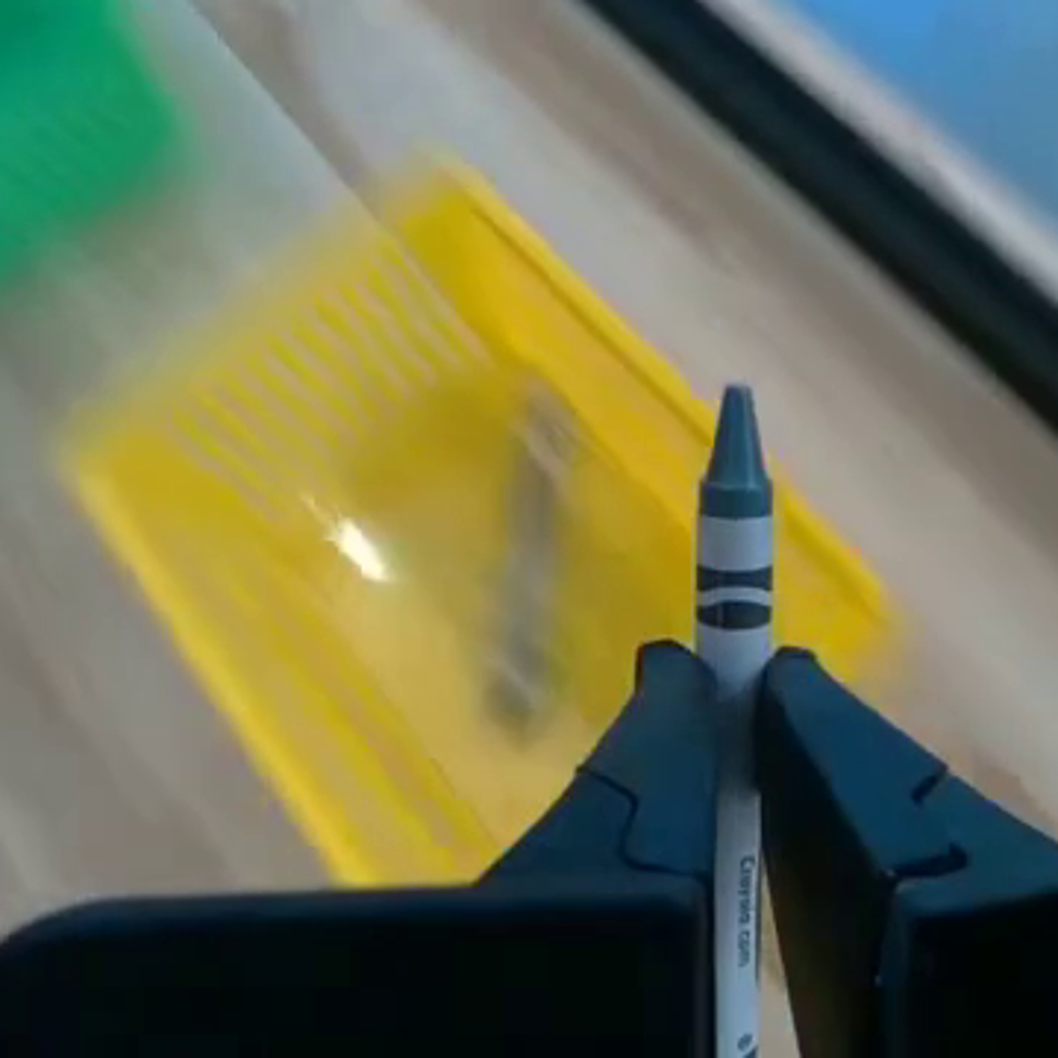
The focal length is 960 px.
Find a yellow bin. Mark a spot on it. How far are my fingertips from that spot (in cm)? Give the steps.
Where the fingertips would meet: at (754, 691), depth ~ 10.9 cm
Yellow bin: at (386, 489), depth ~ 26.2 cm
Ahead = object depth - fingertip depth = 26.2 - 10.9 = 15.3 cm
Right of the fingertips ~ -8.6 cm
Down from the fingertips ~ -2.9 cm
Total distance = sqrt(ahead**2 + right**2 + down**2) = sqrt(15.3**2 + (-8.6)**2 + (-2.9)**2) = 17.8 cm
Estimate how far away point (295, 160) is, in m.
0.31
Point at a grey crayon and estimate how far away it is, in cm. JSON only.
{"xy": [739, 489], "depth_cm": 9.2}
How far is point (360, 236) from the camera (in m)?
0.22
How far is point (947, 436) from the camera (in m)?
0.25
